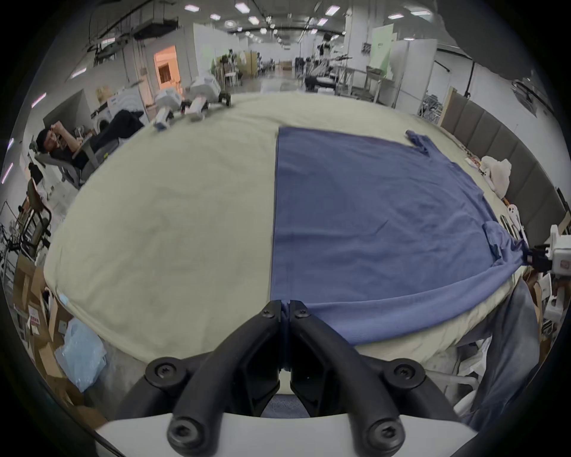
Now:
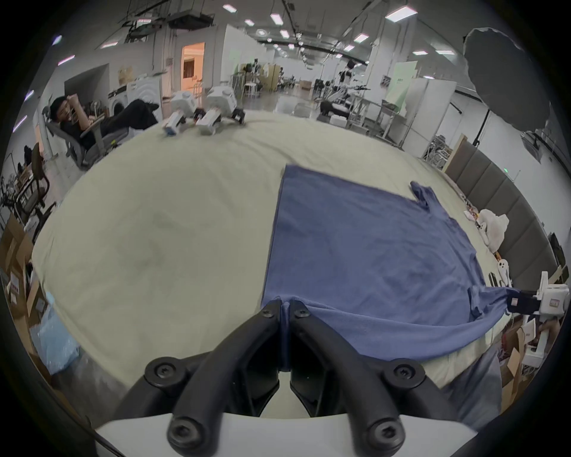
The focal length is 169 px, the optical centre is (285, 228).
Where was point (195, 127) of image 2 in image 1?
[184, 117]
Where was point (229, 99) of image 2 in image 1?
[212, 85]
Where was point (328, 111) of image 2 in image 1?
[314, 85]
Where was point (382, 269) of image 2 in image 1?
[392, 200]
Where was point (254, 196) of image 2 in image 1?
[253, 155]
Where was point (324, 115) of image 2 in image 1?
[311, 90]
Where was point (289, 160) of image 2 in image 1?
[281, 123]
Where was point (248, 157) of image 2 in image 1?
[241, 128]
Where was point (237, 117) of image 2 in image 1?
[224, 100]
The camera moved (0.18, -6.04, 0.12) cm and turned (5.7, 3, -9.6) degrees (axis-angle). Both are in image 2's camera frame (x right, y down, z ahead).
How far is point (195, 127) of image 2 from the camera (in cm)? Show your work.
Match in image 1: (184, 117)
Lens distortion: too large to triangulate
Depth ≈ 57.0 cm
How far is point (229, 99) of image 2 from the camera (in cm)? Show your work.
Match in image 1: (212, 85)
Lens distortion: too large to triangulate
Depth ≈ 49.4 cm
